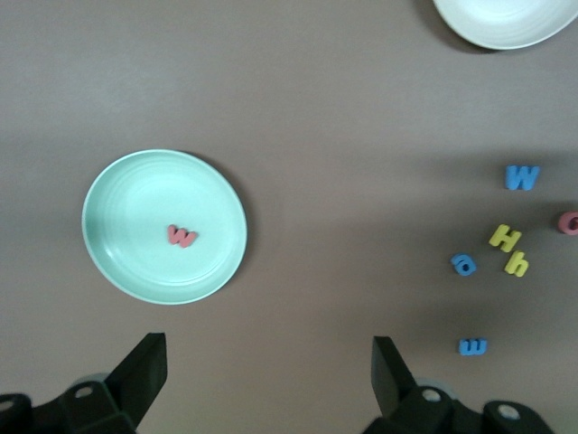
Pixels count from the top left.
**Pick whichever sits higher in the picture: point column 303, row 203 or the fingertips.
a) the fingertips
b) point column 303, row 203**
b

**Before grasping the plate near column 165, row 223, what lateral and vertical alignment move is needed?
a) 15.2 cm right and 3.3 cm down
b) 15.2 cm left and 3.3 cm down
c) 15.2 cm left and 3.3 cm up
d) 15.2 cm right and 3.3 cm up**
c

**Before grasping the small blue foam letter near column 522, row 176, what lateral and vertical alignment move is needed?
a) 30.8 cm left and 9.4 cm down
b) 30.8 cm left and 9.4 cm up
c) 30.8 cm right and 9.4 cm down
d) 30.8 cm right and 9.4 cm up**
d

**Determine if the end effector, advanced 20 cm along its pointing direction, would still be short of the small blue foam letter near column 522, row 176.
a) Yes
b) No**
a

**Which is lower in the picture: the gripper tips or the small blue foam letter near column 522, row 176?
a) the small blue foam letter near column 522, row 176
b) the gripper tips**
b

